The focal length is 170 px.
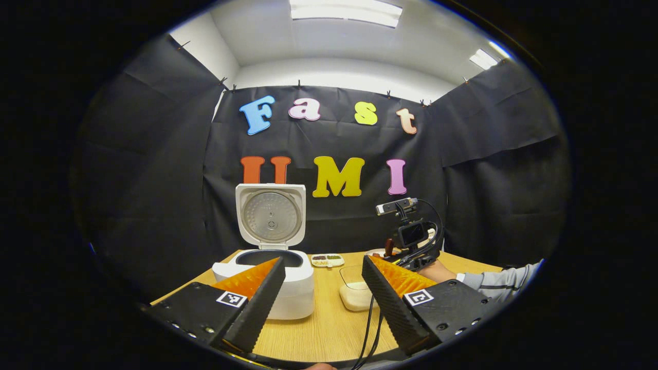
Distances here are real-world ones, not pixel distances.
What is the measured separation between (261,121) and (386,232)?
116.8cm

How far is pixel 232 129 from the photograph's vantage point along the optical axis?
2.809 ft

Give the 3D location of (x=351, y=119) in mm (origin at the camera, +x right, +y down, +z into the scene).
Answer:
(161, -530, 1011)

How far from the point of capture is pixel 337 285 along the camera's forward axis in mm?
463

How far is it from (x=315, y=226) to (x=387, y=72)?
1.762 metres

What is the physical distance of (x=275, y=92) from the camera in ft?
3.049

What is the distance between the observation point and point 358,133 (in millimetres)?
1008

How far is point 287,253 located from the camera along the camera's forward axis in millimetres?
453

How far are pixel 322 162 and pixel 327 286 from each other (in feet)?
2.453

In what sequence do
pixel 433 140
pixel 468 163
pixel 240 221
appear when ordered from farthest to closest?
pixel 433 140, pixel 468 163, pixel 240 221

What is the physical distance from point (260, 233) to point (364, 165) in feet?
2.527

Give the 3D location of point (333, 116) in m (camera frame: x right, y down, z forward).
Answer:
(0.036, -0.538, 0.990)

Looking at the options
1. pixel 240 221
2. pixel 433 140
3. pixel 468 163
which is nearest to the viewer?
pixel 240 221

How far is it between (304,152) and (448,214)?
1.140 m

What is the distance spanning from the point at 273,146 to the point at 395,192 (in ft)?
2.759

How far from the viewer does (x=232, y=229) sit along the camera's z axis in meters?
0.811

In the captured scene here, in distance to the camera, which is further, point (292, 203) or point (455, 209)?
point (455, 209)

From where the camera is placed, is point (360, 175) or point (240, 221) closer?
point (240, 221)

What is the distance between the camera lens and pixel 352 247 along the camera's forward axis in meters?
0.980

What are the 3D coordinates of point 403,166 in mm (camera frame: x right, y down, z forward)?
(517, -175, 1036)

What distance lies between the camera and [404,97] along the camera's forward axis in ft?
3.699

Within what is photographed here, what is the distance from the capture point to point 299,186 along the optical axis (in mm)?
485
